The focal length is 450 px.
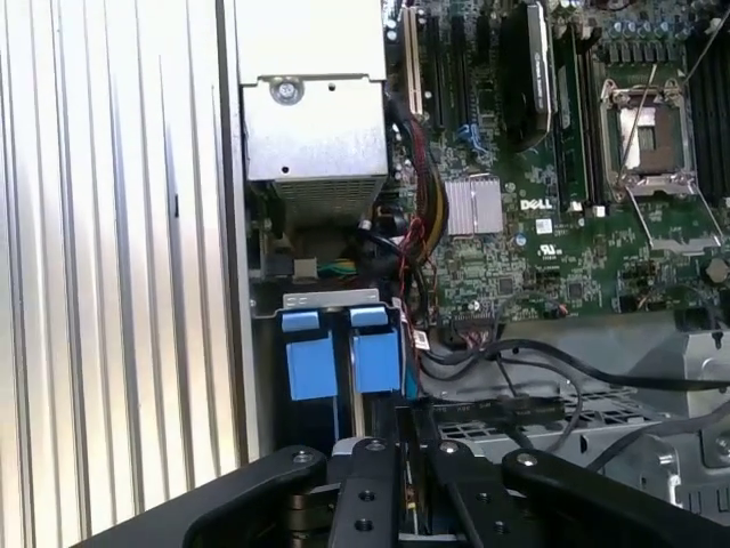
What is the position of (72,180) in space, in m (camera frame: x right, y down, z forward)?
(-0.221, -0.075, 0.338)

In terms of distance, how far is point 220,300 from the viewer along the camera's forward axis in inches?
13.73

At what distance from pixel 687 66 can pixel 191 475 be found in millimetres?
522

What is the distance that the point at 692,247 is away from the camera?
1.103ft

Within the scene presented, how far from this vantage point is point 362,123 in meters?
0.20

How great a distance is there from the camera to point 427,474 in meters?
0.10

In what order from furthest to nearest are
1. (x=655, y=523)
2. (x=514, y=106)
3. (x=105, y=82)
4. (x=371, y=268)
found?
(x=105, y=82) > (x=514, y=106) > (x=371, y=268) > (x=655, y=523)

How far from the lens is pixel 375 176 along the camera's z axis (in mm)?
202

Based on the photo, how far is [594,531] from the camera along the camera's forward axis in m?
0.08

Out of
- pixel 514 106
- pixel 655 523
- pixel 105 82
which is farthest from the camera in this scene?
pixel 105 82

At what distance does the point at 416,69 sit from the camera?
34.2 cm

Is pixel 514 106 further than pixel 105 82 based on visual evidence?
No

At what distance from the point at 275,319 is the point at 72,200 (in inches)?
9.29

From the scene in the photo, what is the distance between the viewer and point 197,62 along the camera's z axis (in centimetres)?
35.6

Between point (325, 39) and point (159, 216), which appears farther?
point (159, 216)

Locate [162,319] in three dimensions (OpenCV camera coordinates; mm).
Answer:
(-154, 30, 343)

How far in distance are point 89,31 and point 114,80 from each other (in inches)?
1.67

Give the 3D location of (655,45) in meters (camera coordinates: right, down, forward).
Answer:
(0.243, -0.196, 0.373)

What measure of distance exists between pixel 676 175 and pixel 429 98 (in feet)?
0.71

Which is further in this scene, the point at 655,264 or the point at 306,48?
the point at 655,264

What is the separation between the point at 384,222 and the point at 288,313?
154 millimetres

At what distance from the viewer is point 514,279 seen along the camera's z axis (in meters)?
0.36

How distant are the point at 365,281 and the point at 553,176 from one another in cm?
19.0
